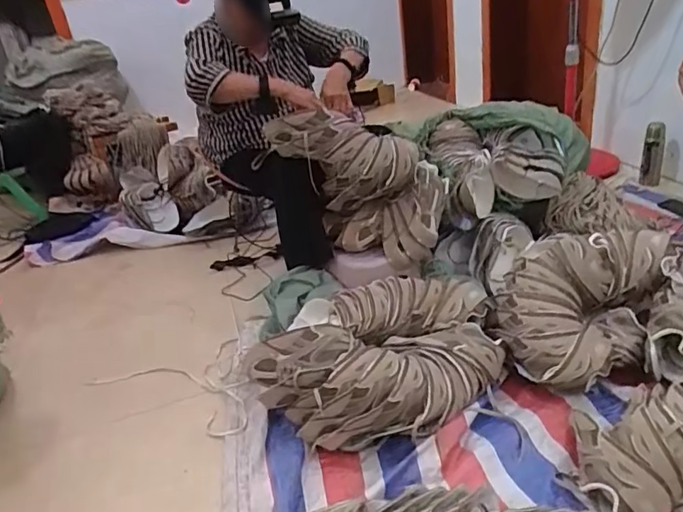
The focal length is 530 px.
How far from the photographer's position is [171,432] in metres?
1.211

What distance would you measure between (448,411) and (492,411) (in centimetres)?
11.0

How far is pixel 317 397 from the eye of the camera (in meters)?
1.030

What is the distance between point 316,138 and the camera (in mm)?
1278

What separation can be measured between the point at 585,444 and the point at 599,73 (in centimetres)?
175.9

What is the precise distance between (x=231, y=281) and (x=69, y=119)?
4.163ft

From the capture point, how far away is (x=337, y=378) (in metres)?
1.015

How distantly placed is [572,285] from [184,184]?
151.9 cm

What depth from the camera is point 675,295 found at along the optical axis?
991 mm

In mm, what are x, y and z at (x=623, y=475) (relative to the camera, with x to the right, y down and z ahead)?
(424, 330, 772)

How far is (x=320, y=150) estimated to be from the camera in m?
1.301

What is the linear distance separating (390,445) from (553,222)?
82.4 cm

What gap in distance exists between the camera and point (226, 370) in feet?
4.337

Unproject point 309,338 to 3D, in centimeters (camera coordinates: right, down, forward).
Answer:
(-6.3, 16.6, 106.6)

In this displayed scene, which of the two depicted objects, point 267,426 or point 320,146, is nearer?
point 267,426

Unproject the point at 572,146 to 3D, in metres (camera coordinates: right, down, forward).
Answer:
(0.791, -0.377, 1.767)

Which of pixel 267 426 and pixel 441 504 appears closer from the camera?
pixel 441 504

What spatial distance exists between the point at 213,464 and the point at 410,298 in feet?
1.818

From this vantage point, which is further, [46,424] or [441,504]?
[46,424]

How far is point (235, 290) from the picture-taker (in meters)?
1.716

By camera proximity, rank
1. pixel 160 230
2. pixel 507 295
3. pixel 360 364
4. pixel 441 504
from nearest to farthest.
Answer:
pixel 441 504, pixel 360 364, pixel 507 295, pixel 160 230

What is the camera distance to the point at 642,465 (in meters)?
0.770

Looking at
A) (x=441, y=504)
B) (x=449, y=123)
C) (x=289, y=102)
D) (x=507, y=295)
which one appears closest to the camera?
(x=441, y=504)
